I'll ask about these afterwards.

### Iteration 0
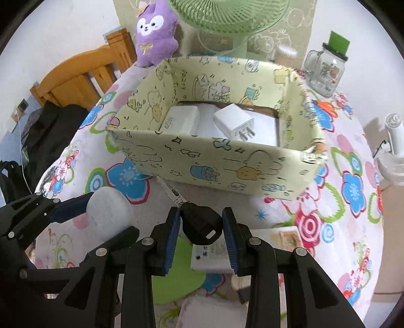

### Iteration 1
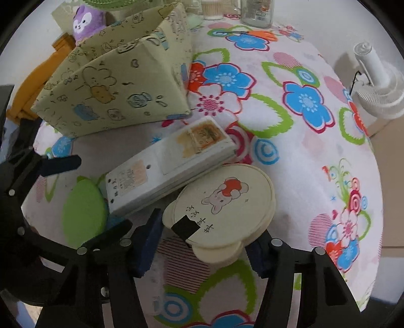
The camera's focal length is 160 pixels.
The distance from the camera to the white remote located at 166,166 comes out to 116 mm.
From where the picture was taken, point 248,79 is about 168 mm away.
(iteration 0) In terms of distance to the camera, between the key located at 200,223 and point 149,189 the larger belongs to point 149,189.
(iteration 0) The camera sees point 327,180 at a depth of 182 mm.
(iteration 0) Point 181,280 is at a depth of 142 mm.
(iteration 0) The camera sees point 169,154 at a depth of 130 mm.
